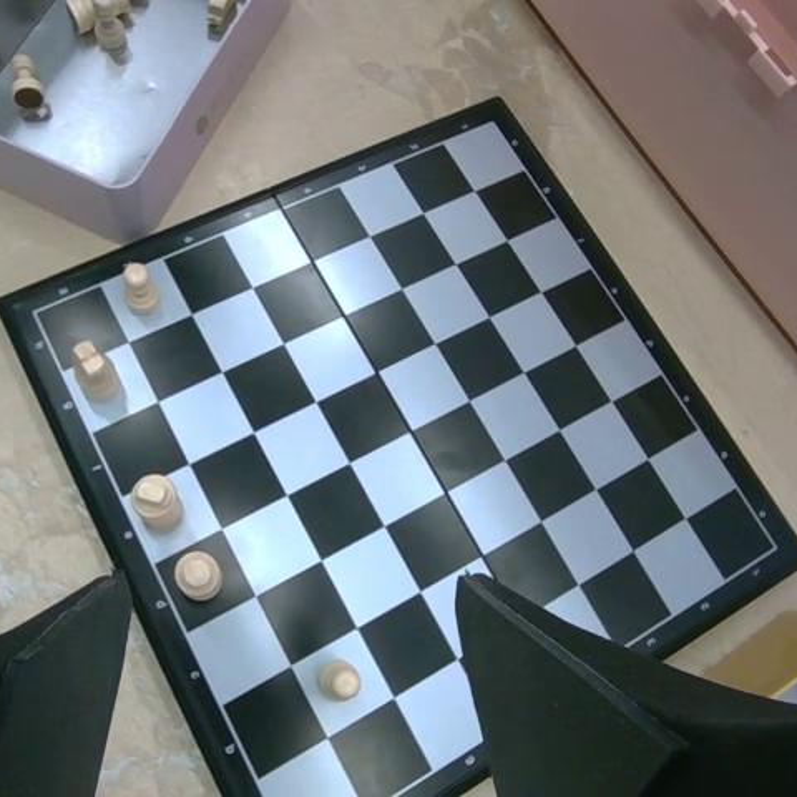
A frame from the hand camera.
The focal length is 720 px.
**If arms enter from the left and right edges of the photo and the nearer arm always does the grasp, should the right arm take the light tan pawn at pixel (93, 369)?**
no

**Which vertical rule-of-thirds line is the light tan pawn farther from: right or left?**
right

